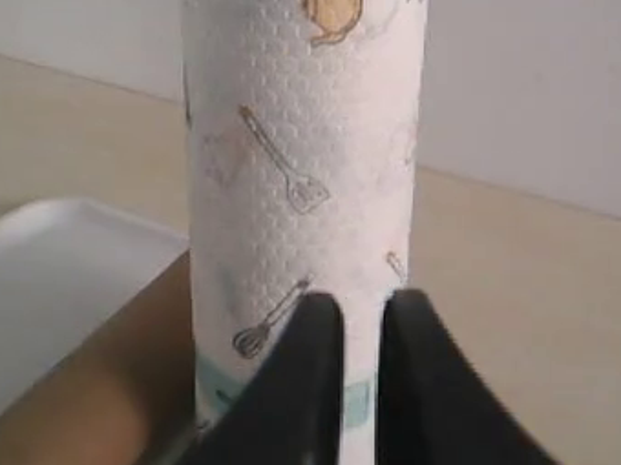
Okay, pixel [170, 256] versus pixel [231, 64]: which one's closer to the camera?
pixel [231, 64]
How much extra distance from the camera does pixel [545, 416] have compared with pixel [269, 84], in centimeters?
roughly 16.9 centimetres
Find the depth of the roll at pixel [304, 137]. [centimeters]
roughly 27.9 centimetres
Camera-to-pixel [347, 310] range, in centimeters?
roughly 31.7 centimetres
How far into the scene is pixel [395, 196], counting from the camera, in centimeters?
roughly 30.7 centimetres
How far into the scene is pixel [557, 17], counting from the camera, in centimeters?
roughly 57.2 centimetres
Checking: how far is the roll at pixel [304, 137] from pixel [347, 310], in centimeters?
roughly 6.9 centimetres
